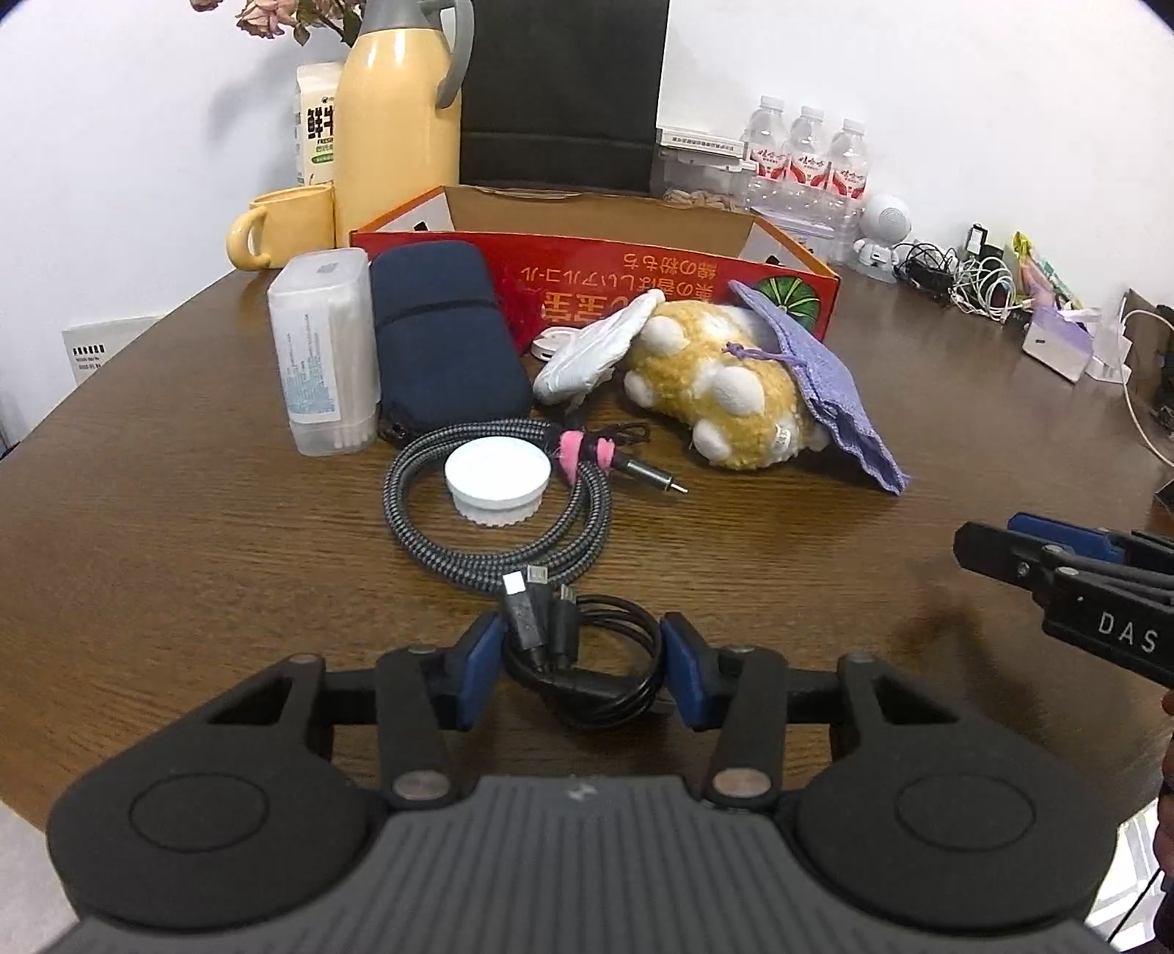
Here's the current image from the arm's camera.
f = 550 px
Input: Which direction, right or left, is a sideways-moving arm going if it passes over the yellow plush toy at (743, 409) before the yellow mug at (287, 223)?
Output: left
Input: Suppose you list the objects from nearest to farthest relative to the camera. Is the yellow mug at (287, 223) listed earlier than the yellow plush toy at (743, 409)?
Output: no
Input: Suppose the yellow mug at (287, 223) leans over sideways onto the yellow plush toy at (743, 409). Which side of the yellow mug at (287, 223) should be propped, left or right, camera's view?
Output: right
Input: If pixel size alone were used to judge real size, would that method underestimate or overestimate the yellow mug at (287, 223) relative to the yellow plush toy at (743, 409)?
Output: underestimate
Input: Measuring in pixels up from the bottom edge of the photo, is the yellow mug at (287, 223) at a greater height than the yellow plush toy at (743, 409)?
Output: yes
